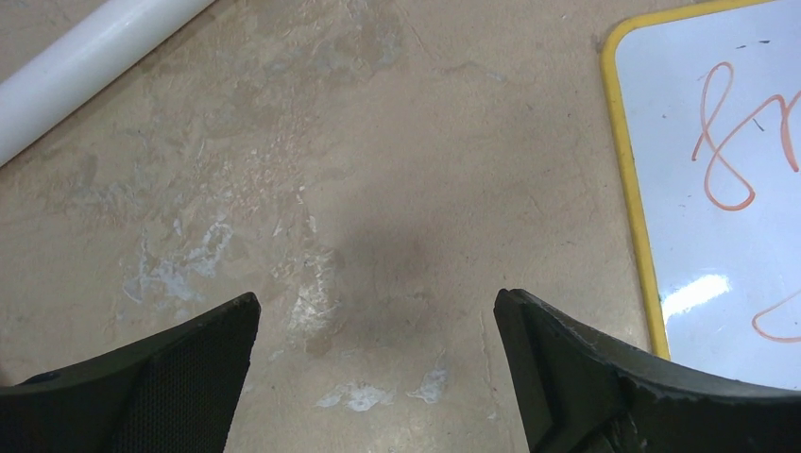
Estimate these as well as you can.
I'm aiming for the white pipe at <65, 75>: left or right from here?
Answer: left
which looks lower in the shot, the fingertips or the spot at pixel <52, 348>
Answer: the spot at pixel <52, 348>
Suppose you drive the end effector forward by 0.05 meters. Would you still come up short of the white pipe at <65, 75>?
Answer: yes
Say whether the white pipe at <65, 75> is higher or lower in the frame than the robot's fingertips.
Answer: higher
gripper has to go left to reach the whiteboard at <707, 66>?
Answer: no
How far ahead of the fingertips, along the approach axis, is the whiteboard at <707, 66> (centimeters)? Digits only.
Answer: 11.2
